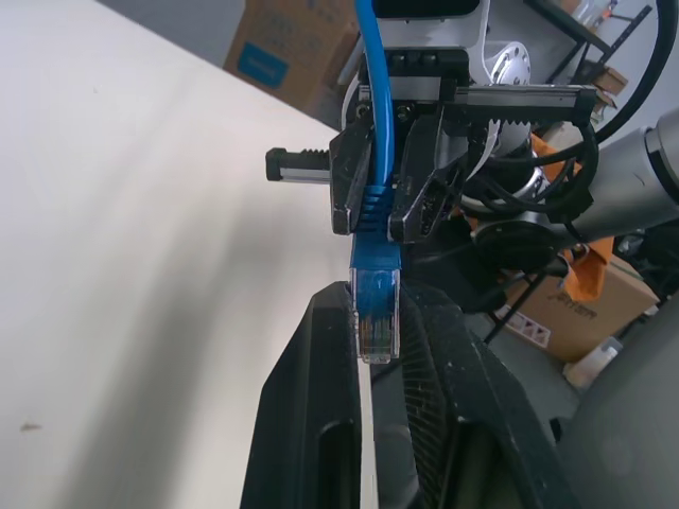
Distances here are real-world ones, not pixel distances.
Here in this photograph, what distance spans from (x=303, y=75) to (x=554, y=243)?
3.125 ft

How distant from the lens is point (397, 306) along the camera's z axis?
0.320 ft

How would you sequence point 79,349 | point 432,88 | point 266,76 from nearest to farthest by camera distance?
point 432,88 < point 79,349 < point 266,76

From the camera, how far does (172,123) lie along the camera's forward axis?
380mm

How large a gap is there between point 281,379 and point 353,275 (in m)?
0.036

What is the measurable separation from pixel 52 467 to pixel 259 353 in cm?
11.4

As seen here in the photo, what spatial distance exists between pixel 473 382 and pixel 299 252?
0.284 meters

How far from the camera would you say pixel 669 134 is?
256 mm

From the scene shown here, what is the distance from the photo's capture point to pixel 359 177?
4.12 inches

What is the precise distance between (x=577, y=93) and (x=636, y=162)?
0.582 ft

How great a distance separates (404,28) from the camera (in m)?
0.164

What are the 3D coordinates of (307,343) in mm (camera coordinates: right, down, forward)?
(-5, 15, 71)

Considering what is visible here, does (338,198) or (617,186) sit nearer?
(338,198)

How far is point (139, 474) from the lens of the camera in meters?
0.174

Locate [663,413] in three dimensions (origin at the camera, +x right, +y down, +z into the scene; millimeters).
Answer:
(200, 97, 254)

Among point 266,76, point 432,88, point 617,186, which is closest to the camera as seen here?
point 432,88

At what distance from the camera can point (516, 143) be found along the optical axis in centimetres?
26.8

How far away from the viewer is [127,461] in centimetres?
17.5

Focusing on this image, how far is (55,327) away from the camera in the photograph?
198mm

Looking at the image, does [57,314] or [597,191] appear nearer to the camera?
[57,314]

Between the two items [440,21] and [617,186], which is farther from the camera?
[617,186]

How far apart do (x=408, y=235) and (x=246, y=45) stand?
113.6 cm

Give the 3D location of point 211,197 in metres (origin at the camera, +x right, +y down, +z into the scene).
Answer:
(-0.102, -0.047, 0.333)
